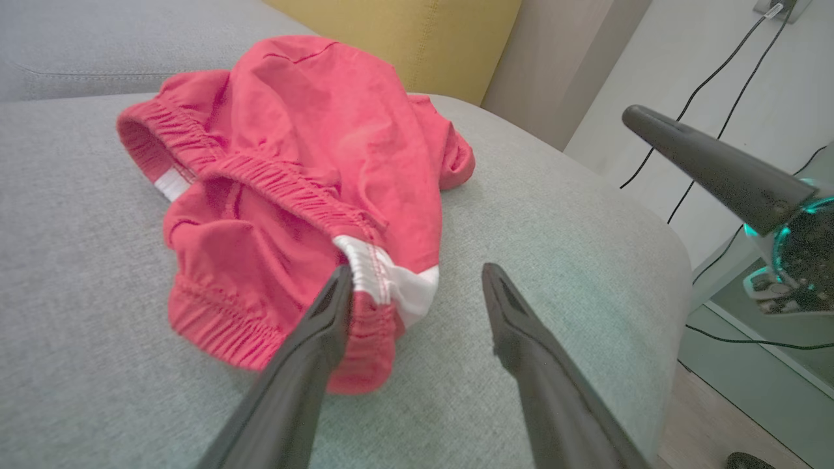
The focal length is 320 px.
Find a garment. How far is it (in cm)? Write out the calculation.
Position in the image: (302, 160)
Opposite edges: (129, 154), (438, 251)
Size in pixels = √((438 − 129)² + (251 − 154)²) = 324 px
True size ≈ 16.6 cm
Depth = focal length × true size / size in pixels = 320 × 16.6 / 324 = 16.4 cm
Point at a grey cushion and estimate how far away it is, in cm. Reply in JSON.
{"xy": [120, 399], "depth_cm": 10.4}
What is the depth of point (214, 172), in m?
0.12
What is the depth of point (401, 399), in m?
0.14
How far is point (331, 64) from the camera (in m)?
0.22
